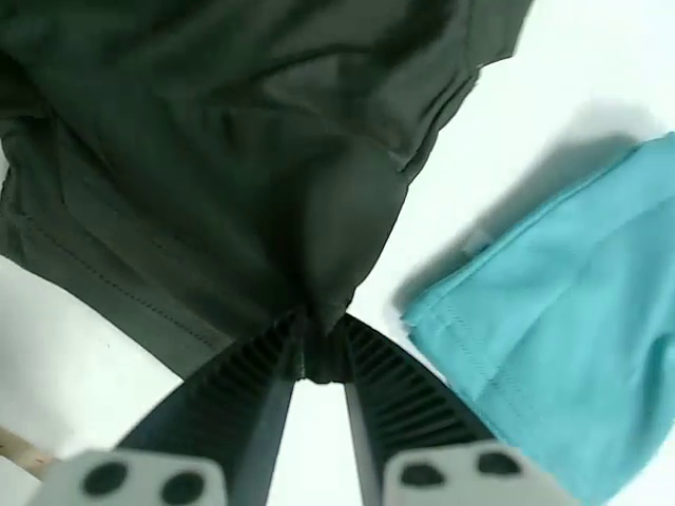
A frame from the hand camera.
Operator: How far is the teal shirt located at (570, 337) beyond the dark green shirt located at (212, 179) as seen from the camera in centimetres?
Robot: About 5.0cm.
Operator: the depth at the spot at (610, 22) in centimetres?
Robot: About 22.3cm.
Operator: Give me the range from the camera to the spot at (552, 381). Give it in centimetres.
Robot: About 23.3cm.
